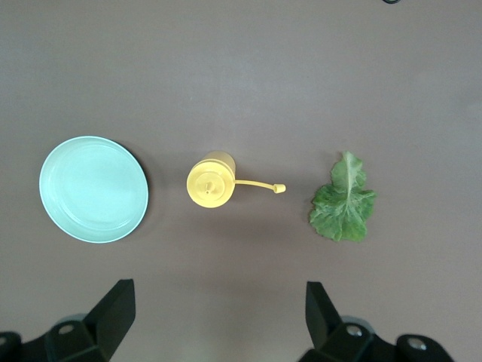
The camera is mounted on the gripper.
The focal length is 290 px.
Input: Distance and direction, both horizontal and vertical, from the gripper's aim to the bottle at [212, 179]? Round it. Tell me briefly.
Output: 3cm to the left and 4cm up, then it's aligned.
Input: For alignment with the leaf at [343, 199], would you move the gripper left or right? Tell me briefly.
Output: Right, as far as I can tell.
Input: The bottle at [212, 179]: still ahead of the fingertips after they advance 30cm in the direction they face? (Y/N)
Output: N
